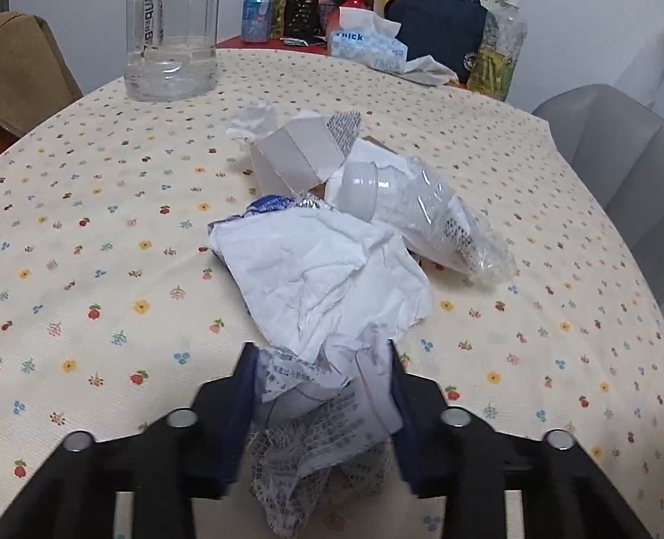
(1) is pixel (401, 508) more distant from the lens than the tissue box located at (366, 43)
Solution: No
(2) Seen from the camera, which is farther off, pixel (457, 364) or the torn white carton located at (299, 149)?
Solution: The torn white carton located at (299, 149) is more distant.
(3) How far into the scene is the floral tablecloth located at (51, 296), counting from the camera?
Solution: The floral tablecloth located at (51, 296) sits about 15.0 centimetres away.
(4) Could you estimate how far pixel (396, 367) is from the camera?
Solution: Roughly 10.2 centimetres.
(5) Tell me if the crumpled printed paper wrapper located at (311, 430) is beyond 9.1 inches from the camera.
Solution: No
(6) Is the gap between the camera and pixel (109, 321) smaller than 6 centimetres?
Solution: No
